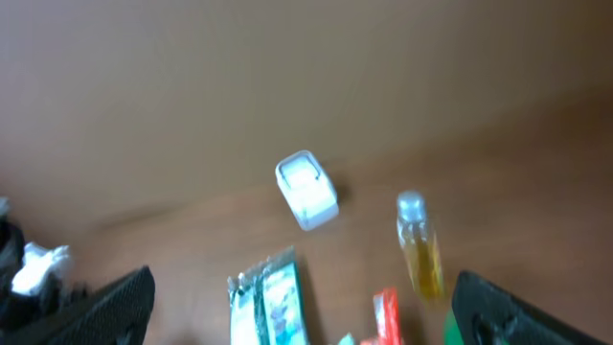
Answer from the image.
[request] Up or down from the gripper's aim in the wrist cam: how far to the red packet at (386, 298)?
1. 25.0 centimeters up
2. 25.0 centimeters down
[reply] 2.
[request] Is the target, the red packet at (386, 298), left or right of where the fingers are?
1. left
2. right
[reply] 2.
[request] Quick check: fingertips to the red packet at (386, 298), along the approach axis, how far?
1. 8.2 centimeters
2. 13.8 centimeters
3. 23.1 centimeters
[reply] 3.
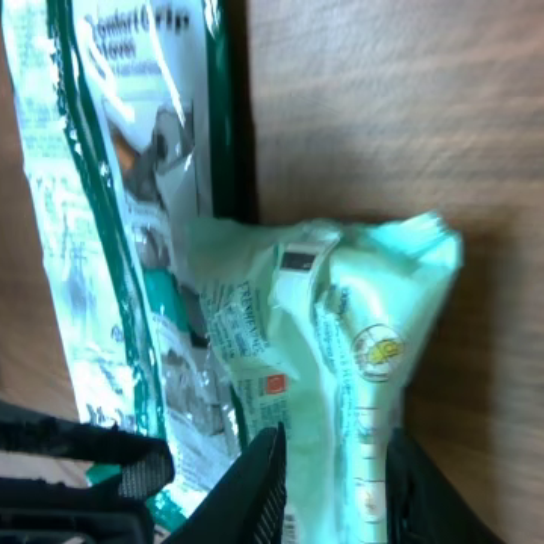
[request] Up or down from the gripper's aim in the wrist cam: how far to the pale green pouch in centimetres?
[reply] 1.9 centimeters up
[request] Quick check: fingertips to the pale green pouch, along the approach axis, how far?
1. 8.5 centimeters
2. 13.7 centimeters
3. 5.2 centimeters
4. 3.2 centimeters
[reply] 4.
